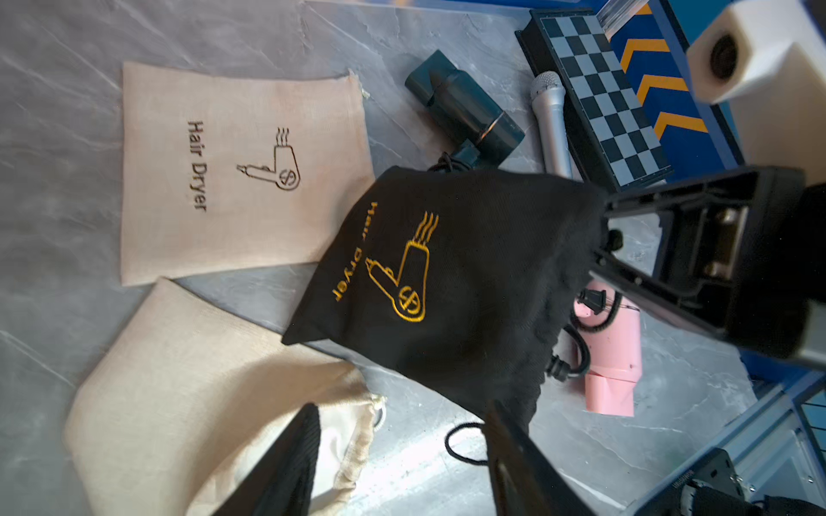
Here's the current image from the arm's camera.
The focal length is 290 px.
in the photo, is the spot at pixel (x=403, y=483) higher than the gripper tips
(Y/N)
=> N
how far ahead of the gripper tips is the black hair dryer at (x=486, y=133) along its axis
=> about 31.3cm
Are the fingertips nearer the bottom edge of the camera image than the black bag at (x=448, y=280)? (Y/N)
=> Y
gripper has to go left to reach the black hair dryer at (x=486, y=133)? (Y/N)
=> N
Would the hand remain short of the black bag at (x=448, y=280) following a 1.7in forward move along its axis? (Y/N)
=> Y
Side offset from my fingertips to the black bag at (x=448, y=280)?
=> right 2.8cm
